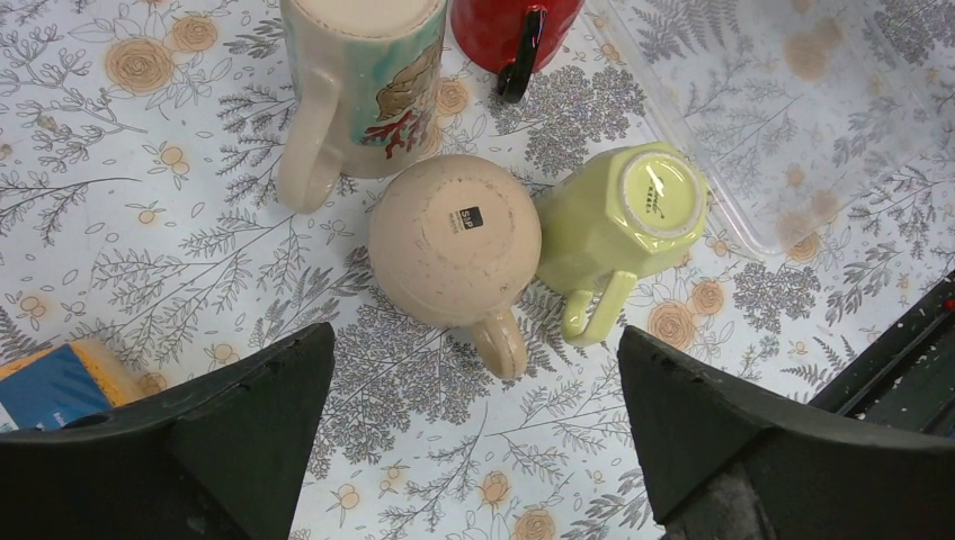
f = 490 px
> Which one's further back, the red mug located at (x=508, y=30) or the yellow-green mug located at (x=625, y=210)?
1: the red mug
2: the yellow-green mug
1
> Seen from the camera, which is farther off, the beige mug located at (x=455, y=225) or the patterned mug located at (x=363, y=44)?
1: the beige mug
2: the patterned mug
1
> width of the yellow-green mug located at (x=625, y=210)?
1: 3.4cm
2: 7.5cm
2
> The red mug located at (x=508, y=30) from the yellow-green mug located at (x=625, y=210), distance?
1: 16.0cm
2: 9.6cm
3: 5.8cm
1
